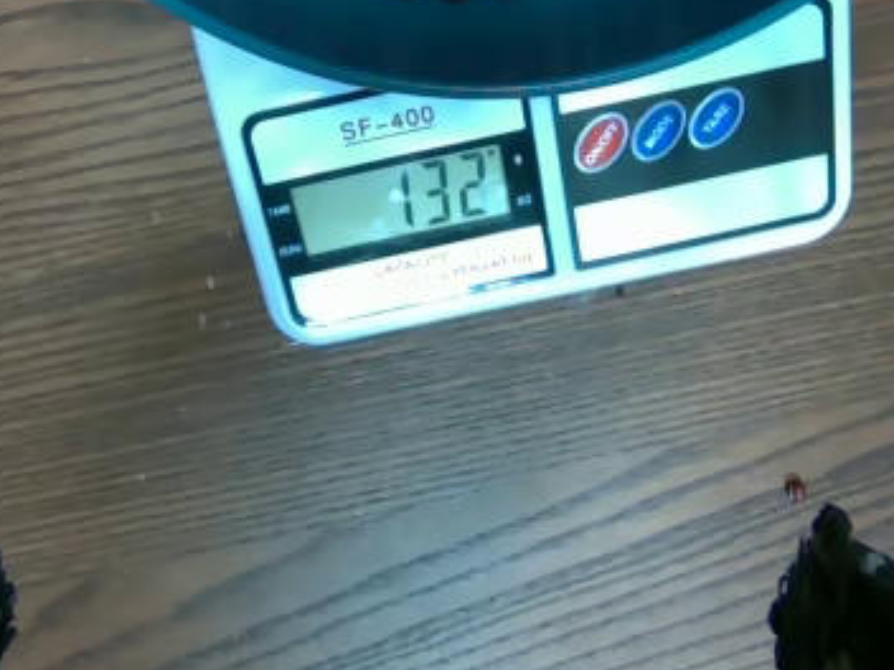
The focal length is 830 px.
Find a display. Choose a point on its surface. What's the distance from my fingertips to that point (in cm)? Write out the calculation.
Where the fingertips would meet: pixel (404, 572), depth ≈ 9.5 cm
Display: pixel (440, 191), depth ≈ 20.5 cm
Ahead = object depth - fingertip depth = 20.5 - 9.5 = 11.0 cm
Right of the fingertips ≈ 0.8 cm
Down from the fingertips ≈ -5.6 cm
Distance = √(ahead² + right² + down²) = √(11.0² + 0.8² + (-5.6)²) = 12.4 cm
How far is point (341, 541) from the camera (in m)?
0.245
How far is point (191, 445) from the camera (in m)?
0.237
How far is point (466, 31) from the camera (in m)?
0.153
